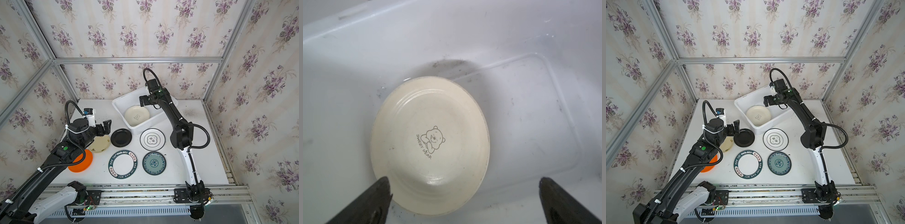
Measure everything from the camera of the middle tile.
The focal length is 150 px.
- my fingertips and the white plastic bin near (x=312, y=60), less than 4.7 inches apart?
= no
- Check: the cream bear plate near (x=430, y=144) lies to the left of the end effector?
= yes
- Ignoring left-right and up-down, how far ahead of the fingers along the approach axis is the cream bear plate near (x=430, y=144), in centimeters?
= 14.9
